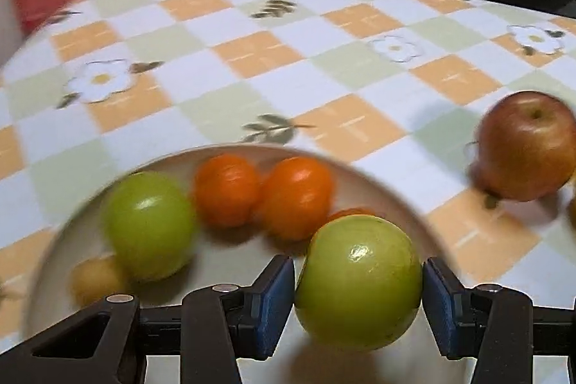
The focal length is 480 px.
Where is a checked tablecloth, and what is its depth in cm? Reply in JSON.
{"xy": [301, 67], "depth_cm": 36.2}
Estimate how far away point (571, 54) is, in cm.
43.4
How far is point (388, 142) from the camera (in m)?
0.31
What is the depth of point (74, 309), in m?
0.19
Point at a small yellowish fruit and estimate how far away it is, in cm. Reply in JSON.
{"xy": [99, 279], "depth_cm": 18.4}
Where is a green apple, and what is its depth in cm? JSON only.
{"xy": [359, 285], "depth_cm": 13.6}
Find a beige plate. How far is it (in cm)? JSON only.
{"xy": [44, 279], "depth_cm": 18.1}
